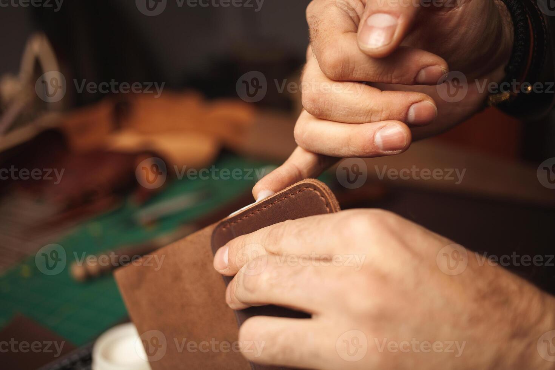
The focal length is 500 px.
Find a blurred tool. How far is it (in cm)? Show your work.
Pixel: (123, 256)
Opposite edges: (71, 275), (195, 228)
Size in pixels = sqrt((195 - 71)^2 + (275 - 228)^2) = 133 px
Real size: about 10.5 cm
Depth = focal length * real size / size in pixels = 500 * 10.5 / 133 = 39.5 cm
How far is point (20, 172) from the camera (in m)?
0.530
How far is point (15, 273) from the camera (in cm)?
41.5
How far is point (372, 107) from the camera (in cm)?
22.0
